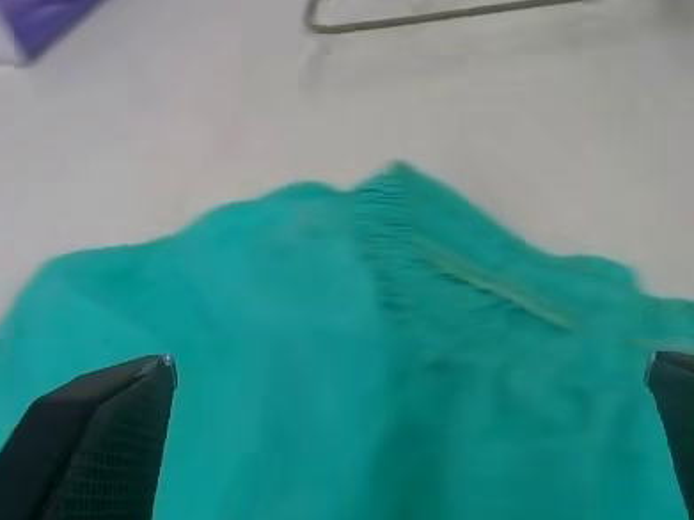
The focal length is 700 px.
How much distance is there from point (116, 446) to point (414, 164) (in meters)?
0.23

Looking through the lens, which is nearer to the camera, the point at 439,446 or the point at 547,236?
the point at 439,446

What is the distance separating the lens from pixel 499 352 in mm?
213

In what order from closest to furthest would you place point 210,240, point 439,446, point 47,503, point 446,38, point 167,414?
1. point 47,503
2. point 167,414
3. point 439,446
4. point 210,240
5. point 446,38

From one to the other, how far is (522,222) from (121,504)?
0.21 metres

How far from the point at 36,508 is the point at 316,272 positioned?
0.500 ft

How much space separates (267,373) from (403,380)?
4.0 centimetres

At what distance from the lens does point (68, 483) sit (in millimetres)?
66

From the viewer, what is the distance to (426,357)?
210mm

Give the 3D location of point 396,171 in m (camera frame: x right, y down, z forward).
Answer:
(0.019, -0.033, 0.267)

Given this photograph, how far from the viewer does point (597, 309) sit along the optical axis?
228 millimetres

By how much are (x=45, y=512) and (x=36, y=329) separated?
186 mm

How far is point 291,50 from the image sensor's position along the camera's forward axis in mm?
375

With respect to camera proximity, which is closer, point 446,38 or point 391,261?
point 391,261

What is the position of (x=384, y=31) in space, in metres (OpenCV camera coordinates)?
(0.019, -0.118, 0.370)

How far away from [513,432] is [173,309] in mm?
117

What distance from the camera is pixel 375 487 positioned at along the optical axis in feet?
0.59

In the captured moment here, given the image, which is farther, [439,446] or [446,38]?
[446,38]

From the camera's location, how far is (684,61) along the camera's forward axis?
1.026 ft

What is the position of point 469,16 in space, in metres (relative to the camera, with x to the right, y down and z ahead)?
(0.062, -0.123, 0.364)

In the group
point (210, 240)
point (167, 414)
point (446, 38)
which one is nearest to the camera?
point (167, 414)

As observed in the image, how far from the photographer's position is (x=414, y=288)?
23.8cm

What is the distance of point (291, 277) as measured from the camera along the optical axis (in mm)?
214
